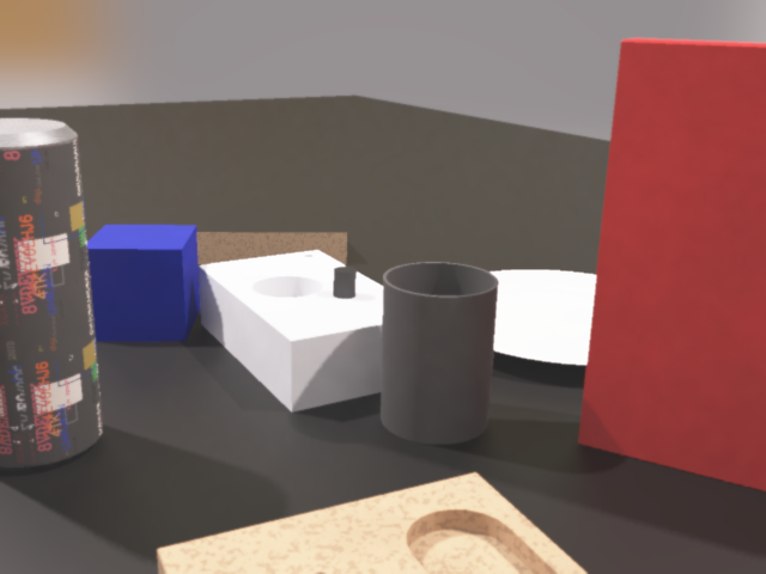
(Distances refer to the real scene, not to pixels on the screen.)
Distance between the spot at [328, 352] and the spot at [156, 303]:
12.4cm
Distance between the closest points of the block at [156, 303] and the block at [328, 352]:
0.4cm
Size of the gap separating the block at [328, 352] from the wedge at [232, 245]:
8.9cm
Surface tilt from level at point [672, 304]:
90°
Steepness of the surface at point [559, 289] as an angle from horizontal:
20°
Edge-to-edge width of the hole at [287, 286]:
3.8cm
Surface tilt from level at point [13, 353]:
90°
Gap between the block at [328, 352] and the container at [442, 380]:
1.1cm
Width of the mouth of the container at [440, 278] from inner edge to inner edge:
4.8cm
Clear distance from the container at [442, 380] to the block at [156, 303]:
13.5cm
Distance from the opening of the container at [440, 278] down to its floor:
6.3cm
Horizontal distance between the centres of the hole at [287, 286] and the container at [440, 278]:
11.0cm
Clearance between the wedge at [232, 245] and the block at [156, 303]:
9.6cm
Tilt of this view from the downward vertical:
72°
